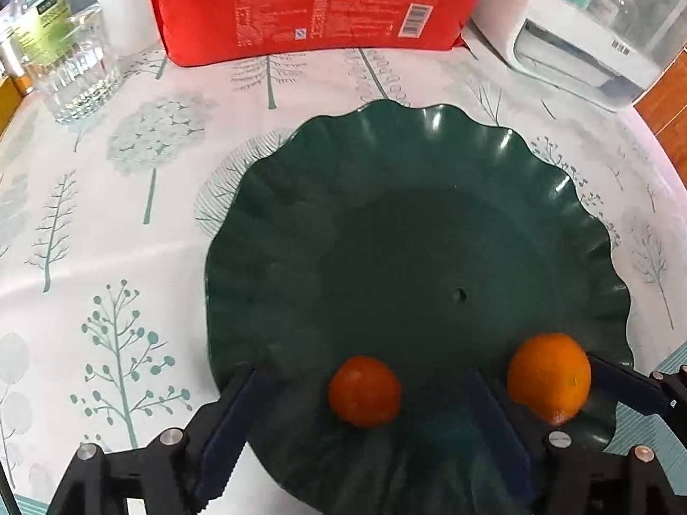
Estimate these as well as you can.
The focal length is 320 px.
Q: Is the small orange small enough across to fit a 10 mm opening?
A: no
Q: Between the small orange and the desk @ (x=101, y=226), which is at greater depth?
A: the desk
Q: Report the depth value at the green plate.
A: approximately 164 mm
